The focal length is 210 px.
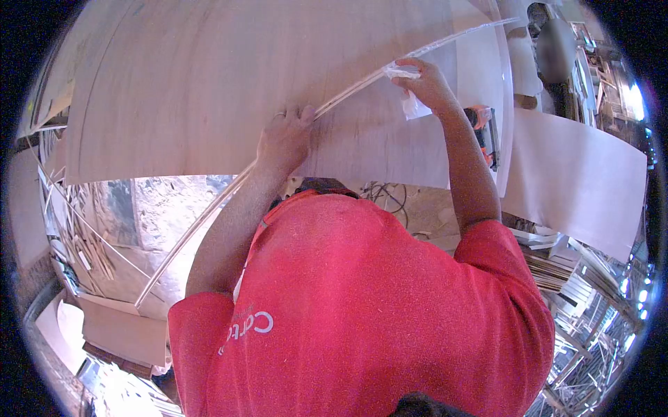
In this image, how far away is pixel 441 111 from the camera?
31.9 centimetres

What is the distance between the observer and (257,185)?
319 millimetres

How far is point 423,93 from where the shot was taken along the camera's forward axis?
0.33m

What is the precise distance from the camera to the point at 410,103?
0.37 meters

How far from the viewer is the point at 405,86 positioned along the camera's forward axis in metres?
0.35

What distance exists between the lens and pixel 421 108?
36.3cm

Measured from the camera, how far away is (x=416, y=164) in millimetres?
506

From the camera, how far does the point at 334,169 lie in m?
0.46

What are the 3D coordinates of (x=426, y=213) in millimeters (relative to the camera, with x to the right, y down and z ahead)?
(817, -28, 1783)

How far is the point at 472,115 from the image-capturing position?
0.44m
